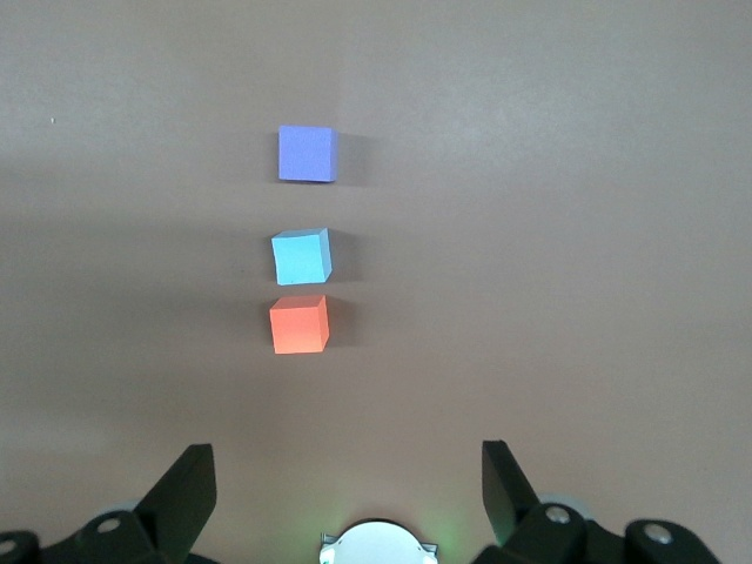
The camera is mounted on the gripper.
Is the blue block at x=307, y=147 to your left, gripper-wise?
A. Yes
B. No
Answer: A.
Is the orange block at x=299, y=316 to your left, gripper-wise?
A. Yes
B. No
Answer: A.
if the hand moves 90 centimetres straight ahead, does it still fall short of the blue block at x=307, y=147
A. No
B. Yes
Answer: A.
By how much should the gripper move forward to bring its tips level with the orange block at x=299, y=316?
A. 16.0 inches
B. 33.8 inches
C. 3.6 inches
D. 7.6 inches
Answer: A.
